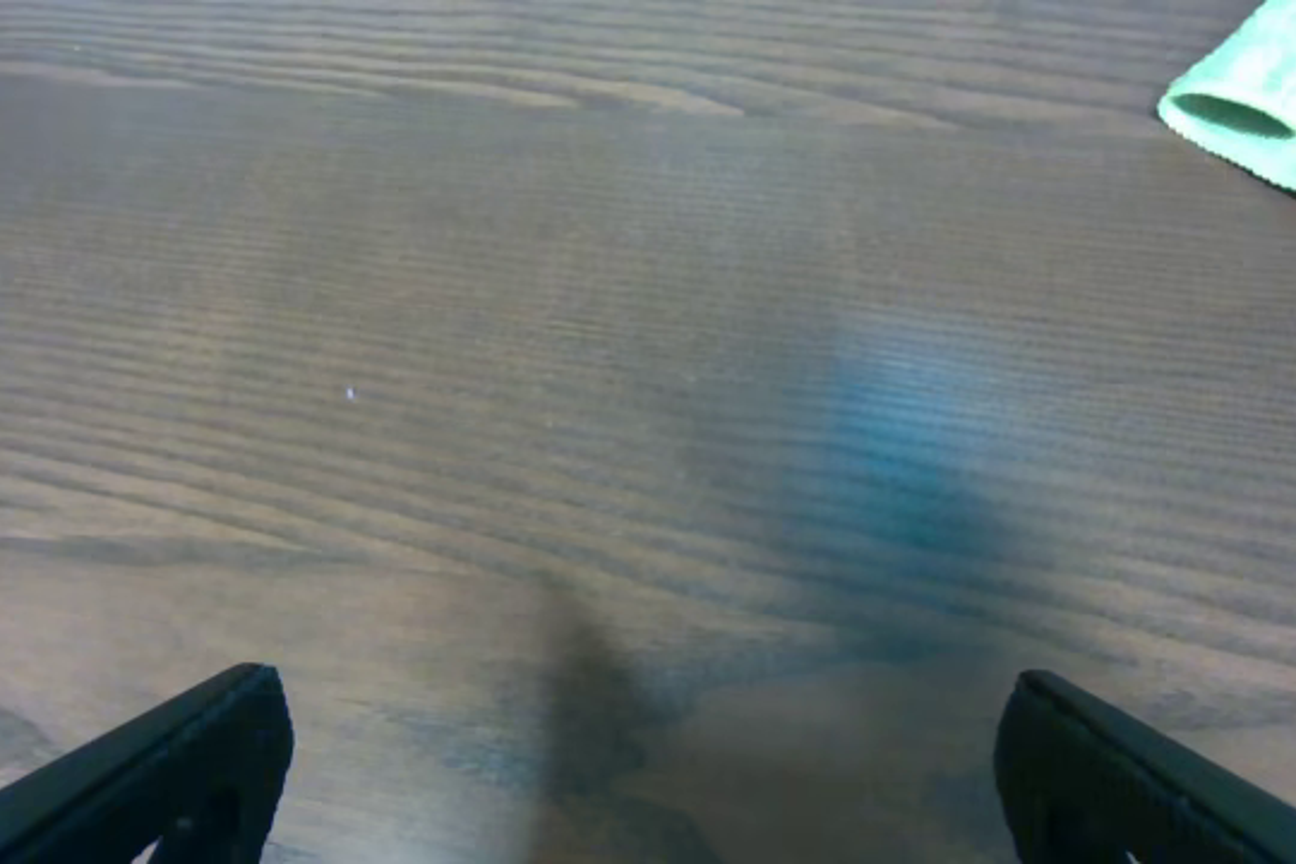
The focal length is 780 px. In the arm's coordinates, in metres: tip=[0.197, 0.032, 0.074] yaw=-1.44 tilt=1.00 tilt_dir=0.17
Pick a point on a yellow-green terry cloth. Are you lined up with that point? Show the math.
Yellow-green terry cloth: pixel (1282, 104)
Where the gripper would land if lowered straight down: (654, 794)
Gap right in the image: about 0.201 m
Gap up in the image: about 0.195 m
Image right, in the arm's axes = (cos(yaw), sin(yaw)) = (cos(-1.44), sin(-1.44)) = (0.130, -0.991)
Image up, in the arm's axes = (-sin(yaw), cos(yaw)) = (0.991, 0.130)
Move = gap right * image right + gap up * image up = 0.201 * (0.130, -0.991) + 0.195 * (0.991, 0.130) = (0.219, -0.174) m
Target = tip + move = (0.197, 0.032) + (0.219, -0.174) = (0.416, -0.142) m
Distance to move = sqrt(0.219^2 + (-0.174)^2) = 0.280 m
Lined up (within 0.02 m)? 0.280 >= 0.02, so no
